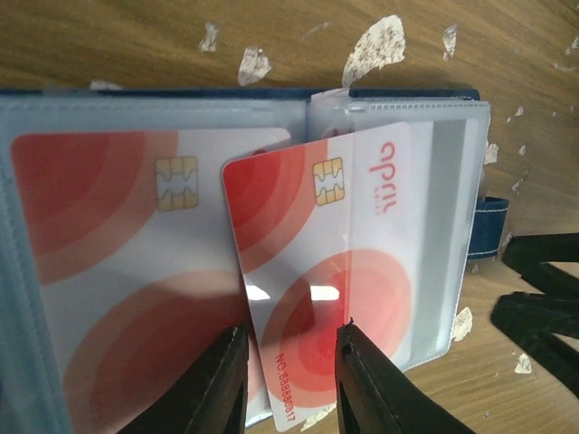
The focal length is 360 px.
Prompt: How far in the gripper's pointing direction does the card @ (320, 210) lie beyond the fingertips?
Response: around 0.4 in

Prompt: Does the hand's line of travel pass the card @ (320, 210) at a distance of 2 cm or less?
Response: no

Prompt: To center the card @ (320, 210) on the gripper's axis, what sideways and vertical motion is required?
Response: right 0.3 in and up 1.4 in

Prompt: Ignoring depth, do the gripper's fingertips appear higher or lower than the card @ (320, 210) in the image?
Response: lower

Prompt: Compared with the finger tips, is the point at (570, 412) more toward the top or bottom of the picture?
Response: bottom

